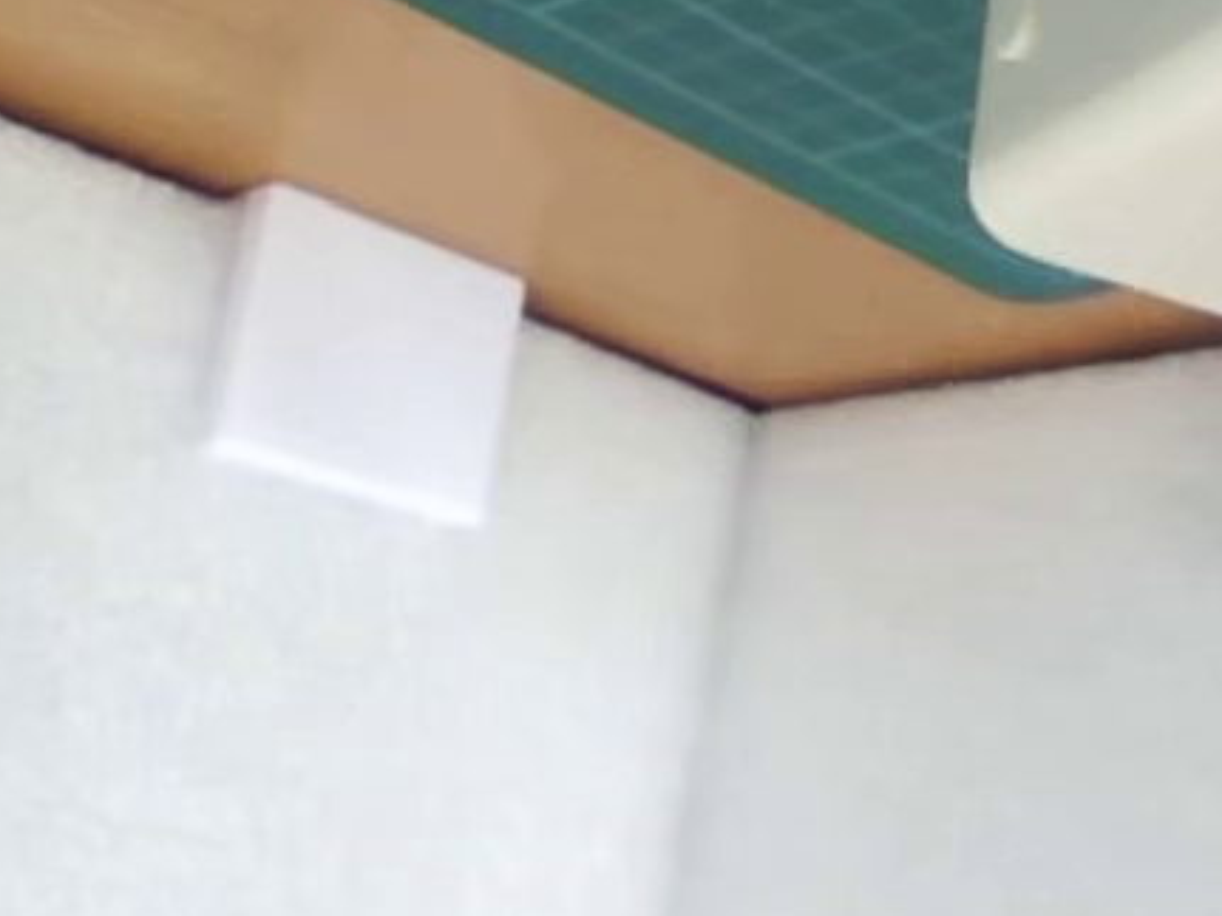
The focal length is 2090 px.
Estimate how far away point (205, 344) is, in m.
0.50
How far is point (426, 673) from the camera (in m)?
0.53
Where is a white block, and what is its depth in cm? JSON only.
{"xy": [367, 321], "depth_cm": 51.6}
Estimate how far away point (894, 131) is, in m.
0.42
